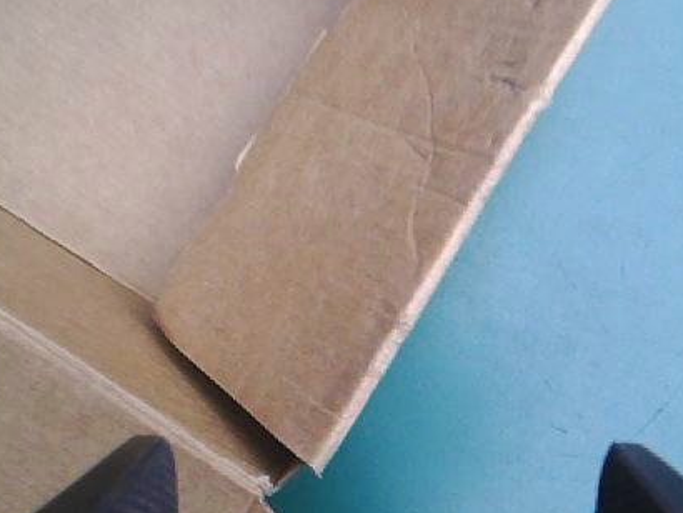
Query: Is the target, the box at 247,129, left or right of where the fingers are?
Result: left
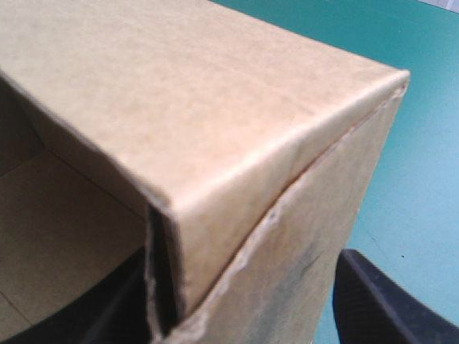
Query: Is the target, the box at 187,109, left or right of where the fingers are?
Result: left
